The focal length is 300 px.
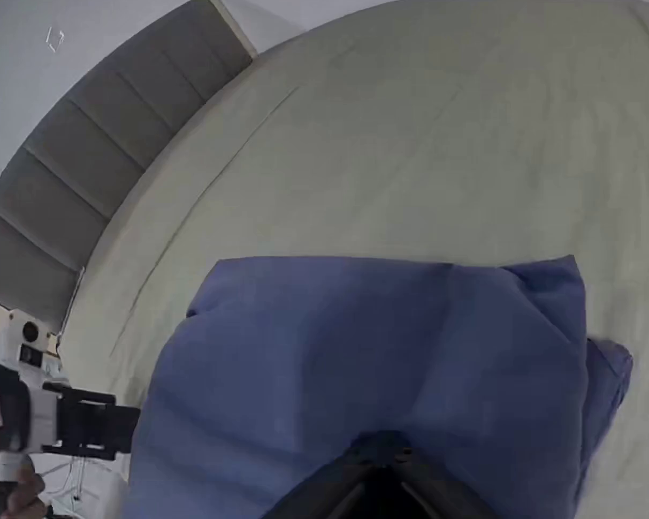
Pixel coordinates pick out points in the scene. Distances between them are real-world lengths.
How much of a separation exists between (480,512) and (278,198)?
0.26 meters

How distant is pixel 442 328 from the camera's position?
4.34 inches

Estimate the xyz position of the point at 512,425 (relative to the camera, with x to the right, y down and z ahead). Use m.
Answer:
(0.062, 0.054, 0.077)

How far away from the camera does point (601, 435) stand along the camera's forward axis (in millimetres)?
68

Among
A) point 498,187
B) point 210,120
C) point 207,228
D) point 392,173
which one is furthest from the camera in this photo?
point 210,120

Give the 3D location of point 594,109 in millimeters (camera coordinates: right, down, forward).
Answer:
(201, -133, 158)

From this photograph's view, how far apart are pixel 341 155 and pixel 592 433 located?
0.839 feet

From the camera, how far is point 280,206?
25.5cm

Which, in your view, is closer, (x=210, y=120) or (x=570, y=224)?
(x=570, y=224)

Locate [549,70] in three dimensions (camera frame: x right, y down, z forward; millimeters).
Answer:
(204, -201, 209)

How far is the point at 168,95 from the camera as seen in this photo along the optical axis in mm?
785

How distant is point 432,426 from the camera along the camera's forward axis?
9.3 centimetres

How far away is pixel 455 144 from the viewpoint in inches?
7.85

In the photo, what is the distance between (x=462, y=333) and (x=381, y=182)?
136mm

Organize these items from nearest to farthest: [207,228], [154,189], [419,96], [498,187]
[498,187]
[419,96]
[207,228]
[154,189]

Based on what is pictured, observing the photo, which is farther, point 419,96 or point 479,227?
point 419,96

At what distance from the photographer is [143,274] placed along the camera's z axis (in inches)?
13.69

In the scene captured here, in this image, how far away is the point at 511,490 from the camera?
0.219 ft

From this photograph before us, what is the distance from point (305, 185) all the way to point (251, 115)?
0.29 meters

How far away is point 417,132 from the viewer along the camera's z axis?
0.746 feet

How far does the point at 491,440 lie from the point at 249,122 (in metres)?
0.49

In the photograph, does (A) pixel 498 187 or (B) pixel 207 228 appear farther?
(B) pixel 207 228

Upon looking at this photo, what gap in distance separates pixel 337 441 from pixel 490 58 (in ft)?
1.24
